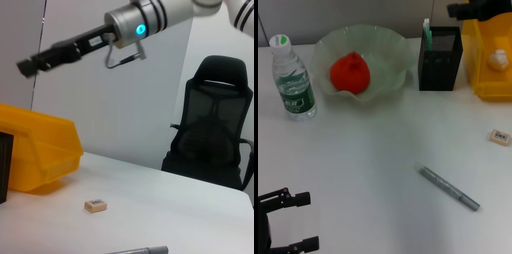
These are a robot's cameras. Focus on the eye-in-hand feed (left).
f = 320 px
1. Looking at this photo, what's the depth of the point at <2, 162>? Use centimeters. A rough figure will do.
49 cm.
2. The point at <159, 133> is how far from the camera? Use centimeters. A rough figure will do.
90 cm.
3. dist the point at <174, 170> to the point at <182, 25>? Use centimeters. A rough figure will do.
129 cm.
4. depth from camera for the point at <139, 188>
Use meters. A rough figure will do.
0.69 m.
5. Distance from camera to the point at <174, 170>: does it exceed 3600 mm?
No.
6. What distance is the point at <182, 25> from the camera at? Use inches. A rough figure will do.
33 in.
